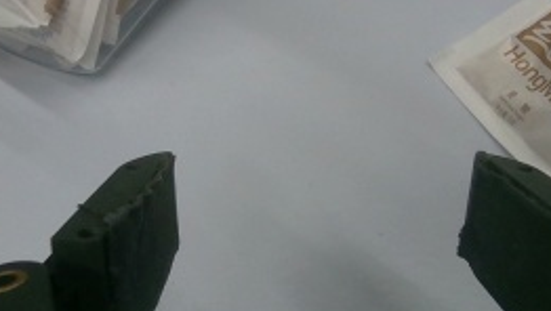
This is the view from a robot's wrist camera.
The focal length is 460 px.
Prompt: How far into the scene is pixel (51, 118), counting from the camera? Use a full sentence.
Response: In camera coordinates, pixel (51, 118) has a depth of 17.1 cm.

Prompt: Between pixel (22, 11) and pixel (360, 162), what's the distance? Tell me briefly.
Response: Straight-line distance, pixel (22, 11) to pixel (360, 162): 12.9 cm.

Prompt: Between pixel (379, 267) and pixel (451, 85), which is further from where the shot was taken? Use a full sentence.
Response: Between pixel (379, 267) and pixel (451, 85), the one that lies farther from the camera is pixel (451, 85).

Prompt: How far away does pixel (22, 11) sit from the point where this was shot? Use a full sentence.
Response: Pixel (22, 11) appears at a camera distance of 15.9 cm.

